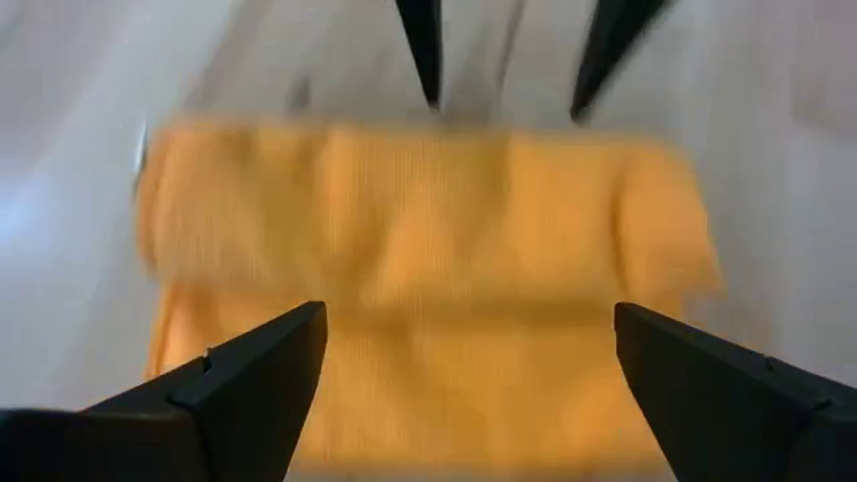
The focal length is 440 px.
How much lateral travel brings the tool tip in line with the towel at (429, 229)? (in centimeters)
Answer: left: 1.1 centimeters
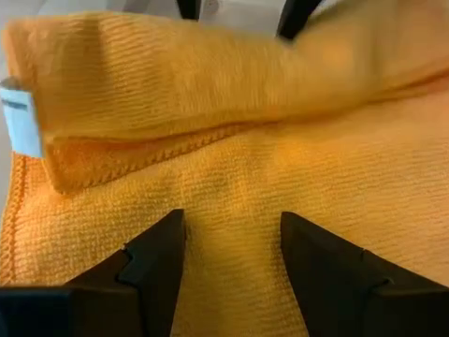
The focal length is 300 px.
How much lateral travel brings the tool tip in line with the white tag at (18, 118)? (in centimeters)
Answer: left: 7.0 centimeters
